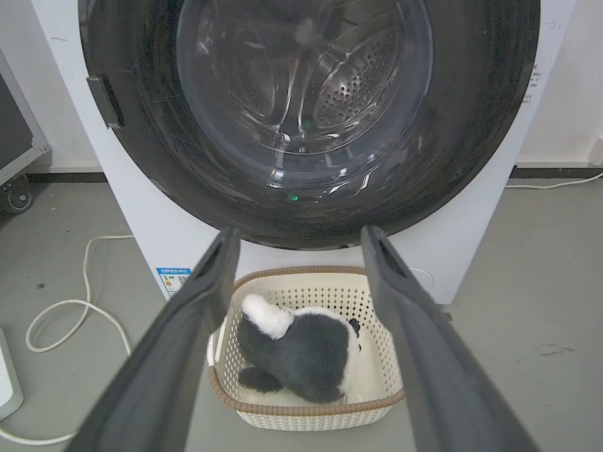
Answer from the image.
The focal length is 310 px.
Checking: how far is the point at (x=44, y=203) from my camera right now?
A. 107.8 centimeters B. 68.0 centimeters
A
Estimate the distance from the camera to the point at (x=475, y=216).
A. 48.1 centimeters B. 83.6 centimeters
A
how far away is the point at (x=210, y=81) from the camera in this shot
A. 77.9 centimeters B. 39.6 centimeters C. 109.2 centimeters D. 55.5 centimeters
B
